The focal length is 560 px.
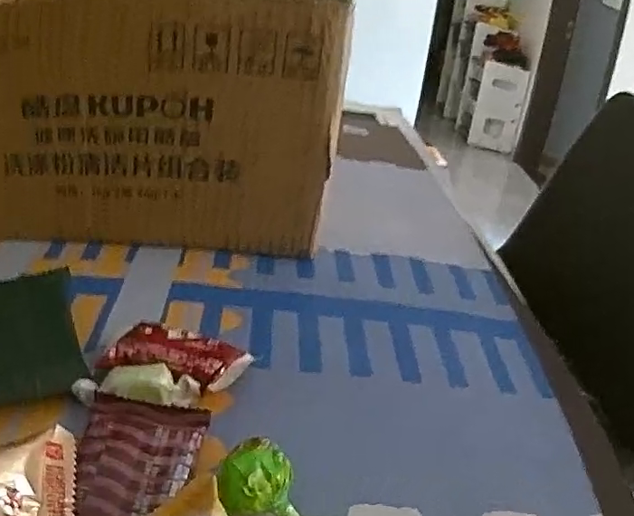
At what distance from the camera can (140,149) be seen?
0.281 metres

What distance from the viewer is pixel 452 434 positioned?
219 millimetres

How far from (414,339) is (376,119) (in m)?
0.450

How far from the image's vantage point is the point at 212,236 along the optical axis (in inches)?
12.33

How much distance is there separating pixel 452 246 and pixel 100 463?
279 mm

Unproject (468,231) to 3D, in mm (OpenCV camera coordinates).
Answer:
(112, -23, 405)

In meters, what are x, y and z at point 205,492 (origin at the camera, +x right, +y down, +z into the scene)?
(-0.032, 0.067, 0.148)

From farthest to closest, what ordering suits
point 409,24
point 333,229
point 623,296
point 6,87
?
1. point 409,24
2. point 623,296
3. point 333,229
4. point 6,87

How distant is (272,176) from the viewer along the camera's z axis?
0.293 m

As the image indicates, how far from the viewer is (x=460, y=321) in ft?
0.972

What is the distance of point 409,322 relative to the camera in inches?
11.31

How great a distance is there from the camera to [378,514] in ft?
0.587

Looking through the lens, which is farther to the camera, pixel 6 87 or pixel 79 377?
pixel 6 87

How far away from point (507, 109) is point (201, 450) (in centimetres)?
366.1

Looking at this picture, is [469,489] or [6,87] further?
[6,87]

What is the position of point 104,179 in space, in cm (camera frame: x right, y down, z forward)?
(-11.3, -4.7, 28.9)

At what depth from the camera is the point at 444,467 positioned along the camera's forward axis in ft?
0.666

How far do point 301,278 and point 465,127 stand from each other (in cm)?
372.4

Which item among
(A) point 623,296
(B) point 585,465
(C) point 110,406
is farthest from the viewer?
(A) point 623,296

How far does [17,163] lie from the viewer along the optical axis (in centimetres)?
27.9

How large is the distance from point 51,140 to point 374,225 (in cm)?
21.4

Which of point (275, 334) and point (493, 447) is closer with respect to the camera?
point (493, 447)

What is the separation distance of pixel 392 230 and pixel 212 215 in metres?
0.134
